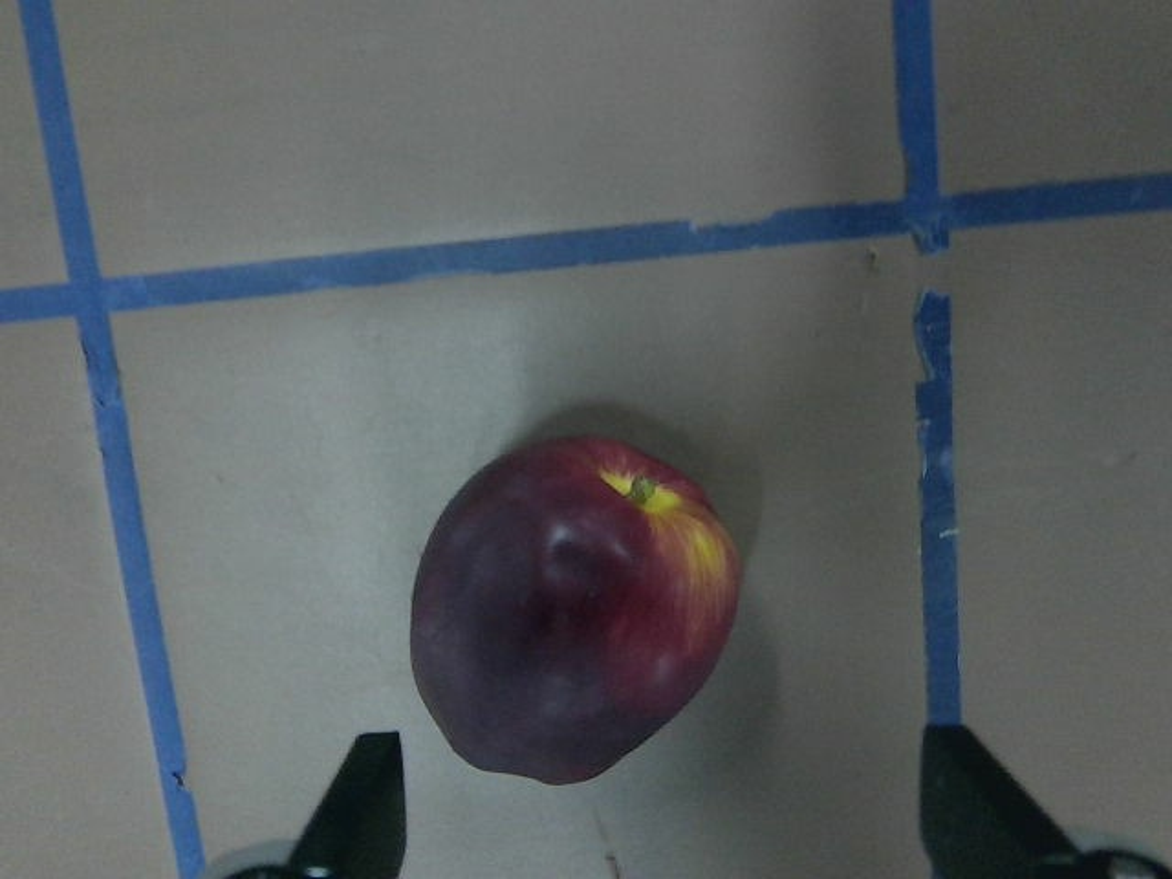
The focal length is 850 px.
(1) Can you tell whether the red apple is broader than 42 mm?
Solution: Yes.
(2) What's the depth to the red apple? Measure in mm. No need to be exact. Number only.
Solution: 190
